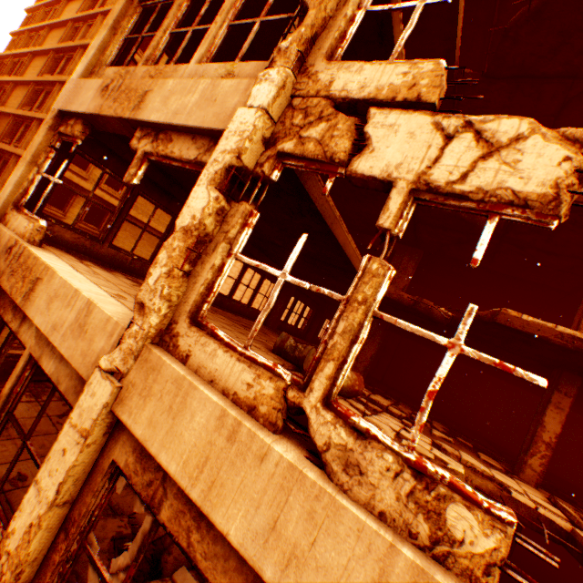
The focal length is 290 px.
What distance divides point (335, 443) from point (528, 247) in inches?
369

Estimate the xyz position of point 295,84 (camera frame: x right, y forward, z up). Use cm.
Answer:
(4, 311, 221)

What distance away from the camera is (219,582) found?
78.7 inches

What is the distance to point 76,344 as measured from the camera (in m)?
3.19

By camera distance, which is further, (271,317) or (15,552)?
(271,317)

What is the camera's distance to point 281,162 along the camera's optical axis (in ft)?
9.77

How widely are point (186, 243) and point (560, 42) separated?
903 cm

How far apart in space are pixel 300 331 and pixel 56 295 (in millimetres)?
14344

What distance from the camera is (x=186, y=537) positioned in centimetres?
219

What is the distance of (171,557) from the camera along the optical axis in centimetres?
395

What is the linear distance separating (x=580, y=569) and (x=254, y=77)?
18.8 metres

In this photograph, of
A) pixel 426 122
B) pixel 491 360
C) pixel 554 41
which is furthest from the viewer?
pixel 554 41

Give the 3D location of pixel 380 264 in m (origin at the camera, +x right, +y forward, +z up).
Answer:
(0.66, 2.18, 0.20)

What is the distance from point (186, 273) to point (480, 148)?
106 inches

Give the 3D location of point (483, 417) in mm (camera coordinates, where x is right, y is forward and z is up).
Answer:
(8834, 13430, -5813)

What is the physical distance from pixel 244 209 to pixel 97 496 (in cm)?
301

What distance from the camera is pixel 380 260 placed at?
7.21 feet

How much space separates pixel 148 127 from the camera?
4.11 m

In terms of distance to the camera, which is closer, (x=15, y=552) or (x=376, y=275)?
(x=376, y=275)

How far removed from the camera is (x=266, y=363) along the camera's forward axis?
239 cm

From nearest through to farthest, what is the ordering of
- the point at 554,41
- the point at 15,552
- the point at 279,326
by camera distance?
the point at 15,552 < the point at 554,41 < the point at 279,326

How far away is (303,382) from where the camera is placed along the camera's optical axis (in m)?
2.22
